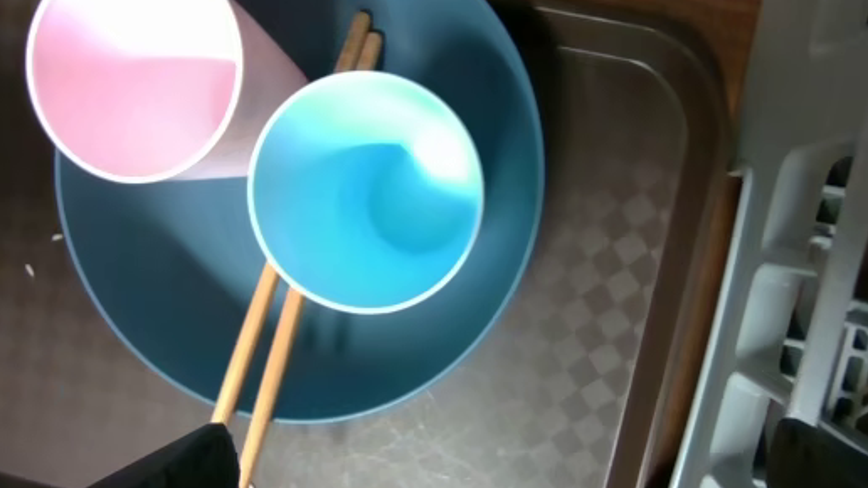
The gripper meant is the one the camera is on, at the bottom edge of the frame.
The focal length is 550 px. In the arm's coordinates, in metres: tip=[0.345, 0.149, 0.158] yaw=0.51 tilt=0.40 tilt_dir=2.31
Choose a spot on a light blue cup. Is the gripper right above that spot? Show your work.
Light blue cup: at (365, 180)
Spot straight below the gripper: (523, 328)
Gap right in the picture ≈ -0.072 m
Gap up in the picture ≈ 0.068 m
Picture right, in the arm's axes = (cos(yaw), sin(yaw)) = (cos(0.51), sin(0.51)) = (0.873, 0.488)
Picture up, in the arm's axes = (-sin(yaw), cos(yaw)) = (-0.488, 0.873)
Move = gap right × picture right + gap up × picture up = -0.072 × (0.873, 0.488) + 0.068 × (-0.488, 0.873) = (-0.096, 0.024) m
Target = tip + move = (0.345, 0.149) + (-0.096, 0.024) = (0.249, 0.173) m
Distance to move = √((-0.096)² + 0.024²) = 0.099 m
Lined up (within 0.02 m)? 0.099 ≥ 0.02, so no
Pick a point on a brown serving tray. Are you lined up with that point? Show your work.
Brown serving tray: at (481, 480)
Spot straight below the gripper: (523, 328)
Gap right in the picture ≈ -0.020 m
Gap up in the picture ≈ -0.076 m
Picture right, in the arm's axes = (cos(yaw), sin(yaw)) = (cos(0.51), sin(0.51)) = (0.873, 0.488)
Picture up, in the arm's axes = (-sin(yaw), cos(yaw)) = (-0.488, 0.873)
Move = gap right × picture right + gap up × picture up = -0.020 × (0.873, 0.488) + (-0.076) × (-0.488, 0.873) = (0.020, -0.076) m
Target = tip + move = (0.345, 0.149) + (0.020, -0.076) = (0.365, 0.073) m
Distance to move = √(0.020² + (-0.076)²) = 0.079 m
Lined up (within 0.02 m)? 0.079 ≥ 0.02, so no
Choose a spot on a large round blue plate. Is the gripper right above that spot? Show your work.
Large round blue plate: at (167, 254)
Spot straight below the gripper: (523, 328)
Gap right in the picture ≈ -0.168 m
Gap up in the picture ≈ 0.033 m
Picture right, in the arm's axes = (cos(yaw), sin(yaw)) = (cos(0.51), sin(0.51)) = (0.873, 0.488)
Picture up, in the arm's axes = (-sin(yaw), cos(yaw)) = (-0.488, 0.873)
Move = gap right × picture right + gap up × picture up = -0.168 × (0.873, 0.488) + 0.033 × (-0.488, 0.873) = (-0.163, -0.053) m
Target = tip + move = (0.345, 0.149) + (-0.163, -0.053) = (0.182, 0.096) m
Distance to move = √((-0.163)² + (-0.053)²) = 0.171 m
Lined up (within 0.02 m)? 0.171 ≥ 0.02, so no
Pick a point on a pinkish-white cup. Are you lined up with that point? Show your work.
Pinkish-white cup: at (164, 78)
Spot straight below the gripper: (523, 328)
Gap right in the picture ≈ -0.149 m
Gap up in the picture ≈ 0.107 m
Picture right, in the arm's axes = (cos(yaw), sin(yaw)) = (cos(0.51), sin(0.51)) = (0.873, 0.488)
Picture up, in the arm's axes = (-sin(yaw), cos(yaw)) = (-0.488, 0.873)
Move = gap right × picture right + gap up × picture up = -0.149 × (0.873, 0.488) + 0.107 × (-0.488, 0.873) = (-0.182, 0.021) m
Target = tip + move = (0.345, 0.149) + (-0.182, 0.021) = (0.163, 0.170) m
Distance to move = √((-0.182)² + 0.021²) = 0.183 m
Lined up (within 0.02 m)? 0.183 ≥ 0.02, so no
